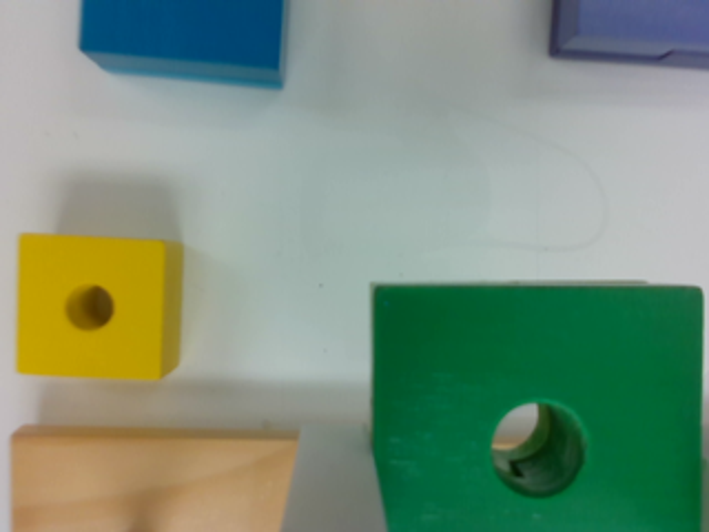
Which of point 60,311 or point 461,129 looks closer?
point 60,311

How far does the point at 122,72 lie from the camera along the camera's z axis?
0.829ft

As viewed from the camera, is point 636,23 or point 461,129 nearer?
point 636,23

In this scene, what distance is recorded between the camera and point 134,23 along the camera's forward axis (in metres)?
0.23

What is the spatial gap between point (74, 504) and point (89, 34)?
166mm

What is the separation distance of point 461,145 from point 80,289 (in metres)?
0.15

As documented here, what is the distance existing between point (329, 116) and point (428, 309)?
0.546 ft

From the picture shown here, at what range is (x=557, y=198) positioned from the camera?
265 millimetres

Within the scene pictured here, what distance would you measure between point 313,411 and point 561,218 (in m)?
0.12

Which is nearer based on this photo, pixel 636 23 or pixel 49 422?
pixel 636 23

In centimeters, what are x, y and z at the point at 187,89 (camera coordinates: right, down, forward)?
(-6.4, -6.6, 25.9)

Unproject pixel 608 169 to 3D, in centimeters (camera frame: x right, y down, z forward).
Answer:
(9.7, -3.7, 26.5)

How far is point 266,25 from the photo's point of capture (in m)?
0.23

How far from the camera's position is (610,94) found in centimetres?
26.4

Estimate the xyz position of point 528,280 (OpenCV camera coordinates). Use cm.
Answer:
(6.7, 0.6, 26.6)

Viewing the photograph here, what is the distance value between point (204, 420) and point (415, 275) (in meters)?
0.10

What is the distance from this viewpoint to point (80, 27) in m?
0.23

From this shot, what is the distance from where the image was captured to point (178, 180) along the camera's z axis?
26.0 cm

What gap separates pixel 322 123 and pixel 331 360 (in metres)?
0.09

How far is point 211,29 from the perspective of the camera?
231 millimetres

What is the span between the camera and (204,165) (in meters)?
0.26
